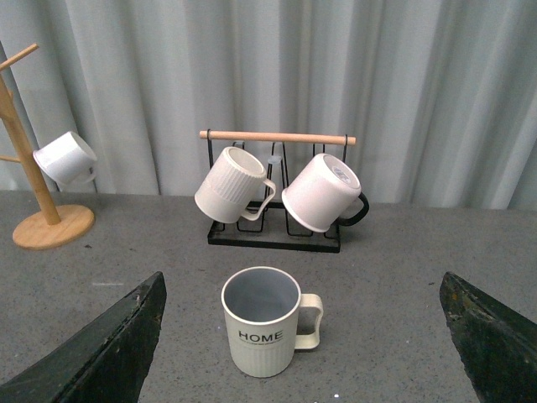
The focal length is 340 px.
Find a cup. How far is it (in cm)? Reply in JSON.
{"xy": [237, 174], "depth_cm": 48.3}
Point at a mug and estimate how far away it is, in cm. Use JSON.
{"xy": [263, 298], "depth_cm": 40.7}
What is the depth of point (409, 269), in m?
0.519
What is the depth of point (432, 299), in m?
0.466
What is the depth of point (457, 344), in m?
0.090
